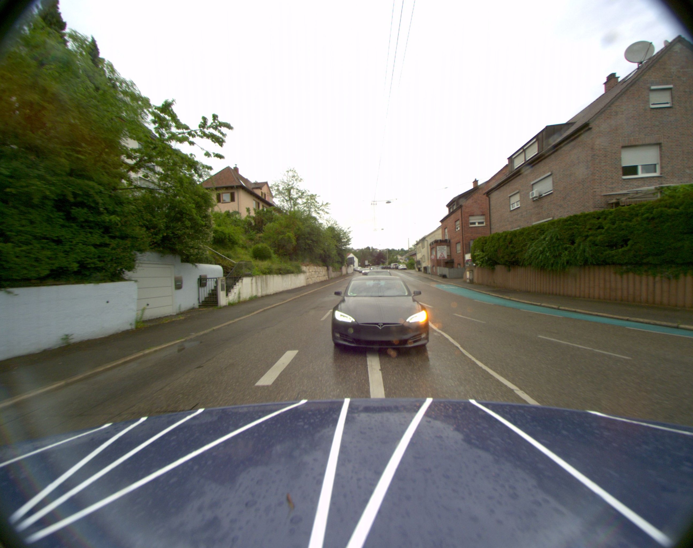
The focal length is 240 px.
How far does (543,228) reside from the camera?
12.8 metres

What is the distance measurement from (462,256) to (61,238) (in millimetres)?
31944

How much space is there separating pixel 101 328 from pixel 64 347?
0.89m

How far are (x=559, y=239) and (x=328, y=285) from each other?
1886 centimetres

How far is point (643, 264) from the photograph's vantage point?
9.53m

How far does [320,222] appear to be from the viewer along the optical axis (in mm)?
35700

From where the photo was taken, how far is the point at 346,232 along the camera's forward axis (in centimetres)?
5158

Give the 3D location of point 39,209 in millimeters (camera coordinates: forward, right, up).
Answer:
(5133, -6494, 1419)

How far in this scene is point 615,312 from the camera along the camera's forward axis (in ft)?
29.7

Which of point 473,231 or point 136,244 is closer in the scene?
point 136,244

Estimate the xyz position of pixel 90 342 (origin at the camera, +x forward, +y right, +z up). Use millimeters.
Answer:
(6285, -6637, -1684)

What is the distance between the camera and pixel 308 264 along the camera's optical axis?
29527mm

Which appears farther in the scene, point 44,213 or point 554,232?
point 554,232

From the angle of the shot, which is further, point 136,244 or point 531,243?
point 531,243

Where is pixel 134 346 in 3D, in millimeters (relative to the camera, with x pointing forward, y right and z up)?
(6176, -5412, -1773)

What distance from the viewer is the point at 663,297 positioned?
921cm

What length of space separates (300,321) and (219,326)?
278cm

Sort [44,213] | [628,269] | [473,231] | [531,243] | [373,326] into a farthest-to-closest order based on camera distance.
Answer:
[473,231], [531,243], [628,269], [44,213], [373,326]

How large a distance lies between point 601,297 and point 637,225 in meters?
3.23

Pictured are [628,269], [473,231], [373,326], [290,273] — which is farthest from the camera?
[473,231]

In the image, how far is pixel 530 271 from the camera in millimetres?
14272

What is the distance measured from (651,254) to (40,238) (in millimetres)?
18380

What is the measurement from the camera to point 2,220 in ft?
14.9
